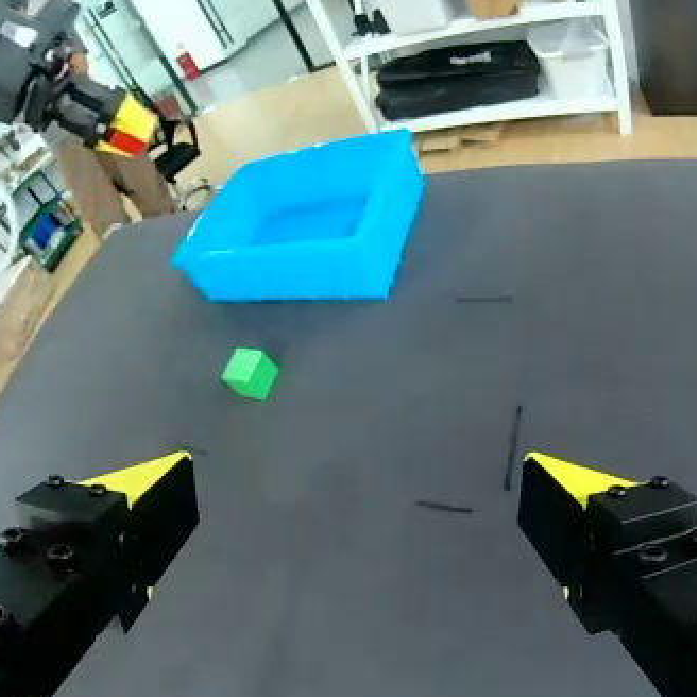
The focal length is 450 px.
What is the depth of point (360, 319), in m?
0.38
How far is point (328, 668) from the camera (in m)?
0.20
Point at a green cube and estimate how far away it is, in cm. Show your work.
Position in the image: (249, 372)
Opposite edges: (227, 361), (275, 385)
Size in pixels = sqrt((275 - 227)**2 + (385 - 361)**2) = 54 px
True size ~ 4.5 cm
Depth = focal length * true size / size in pixels = 450 * 4.5 / 54 = 37.5 cm
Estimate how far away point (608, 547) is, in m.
0.06
